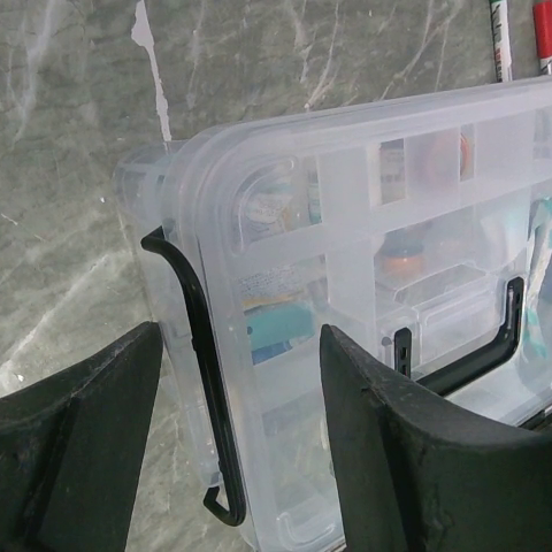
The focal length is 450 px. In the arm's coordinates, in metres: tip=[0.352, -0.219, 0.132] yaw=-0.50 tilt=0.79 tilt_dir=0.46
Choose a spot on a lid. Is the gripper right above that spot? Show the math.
Lid: pixel (376, 221)
Where the gripper would land: (262, 335)
Offset right in the picture ≈ 0.040 m
Offset up in the picture ≈ 0.037 m
Picture right, in the arm's axes = (cos(yaw), sin(yaw)) = (cos(-0.50), sin(-0.50)) = (0.878, -0.479)
Picture up, in the arm's axes = (-sin(yaw), cos(yaw)) = (0.479, 0.878)
Move = offset right × picture right + offset up × picture up = 0.040 × (0.878, -0.479) + 0.037 × (0.479, 0.878) = (0.053, 0.013) m
Goal = tip + move = (0.352, -0.219) + (0.053, 0.013) = (0.405, -0.206) m
Distance to move = √(0.053² + 0.013²) = 0.055 m
Lined up (within 0.02 m)? 0.055 ≥ 0.02, so no
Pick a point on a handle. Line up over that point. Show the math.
Handle: pixel (153, 242)
Where the gripper would land: (262, 335)
Offset right in the picture ≈ -0.032 m
Offset up in the picture ≈ 0.033 m
Picture right, in the arm's axes = (cos(yaw), sin(yaw)) = (cos(-0.50), sin(-0.50)) = (0.878, -0.479)
Picture up, in the arm's axes = (-sin(yaw), cos(yaw)) = (0.479, 0.878)
Move = offset right × picture right + offset up × picture up = -0.032 × (0.878, -0.479) + 0.033 × (0.479, 0.878) = (-0.012, 0.044) m
Goal = tip + move = (0.352, -0.219) + (-0.012, 0.044) = (0.340, -0.175) m
Distance to move = √((-0.012)² + 0.044²) = 0.046 m
Already lined up (within 0.02 m)? 0.046 ≥ 0.02, so no
